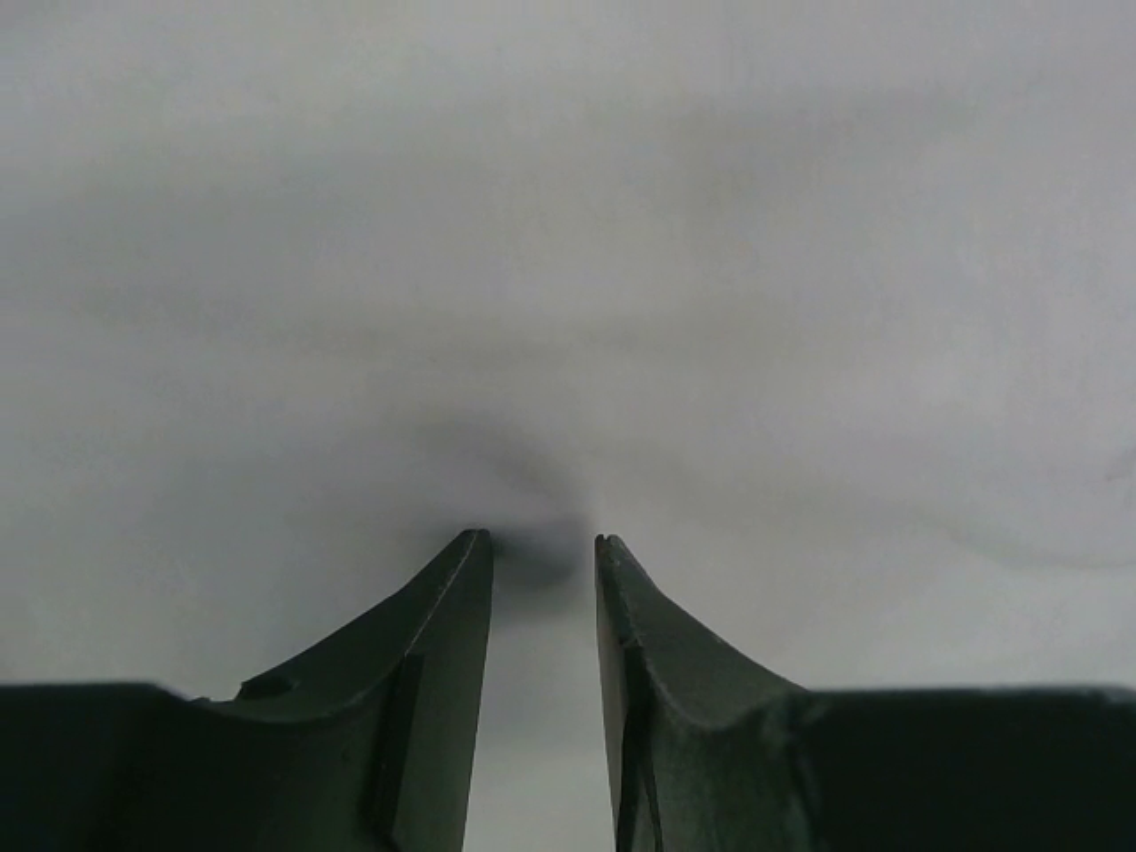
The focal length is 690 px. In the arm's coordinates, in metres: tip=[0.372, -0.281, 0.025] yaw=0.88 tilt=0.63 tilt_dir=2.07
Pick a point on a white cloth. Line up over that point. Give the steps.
White cloth: pixel (748, 288)
Where the gripper would land: (531, 527)
Error right in the image ≈ 0.050 m
Error up in the image ≈ 0.053 m
Image right, in the arm's axes = (cos(yaw), sin(yaw)) = (cos(0.88), sin(0.88)) = (0.637, 0.771)
Image up, in the arm's axes = (-sin(yaw), cos(yaw)) = (-0.771, 0.637)
Move = error right × image right + error up × image up = 0.050 × (0.637, 0.771) + 0.053 × (-0.771, 0.637) = (-0.009, 0.072) m
Goal = tip + move = (0.372, -0.281) + (-0.009, 0.072) = (0.363, -0.209) m
Length of the move = √((-0.009)² + 0.072²) = 0.073 m
Lined up before the move (within 0.02 m)? 0.073 ≥ 0.02, so no
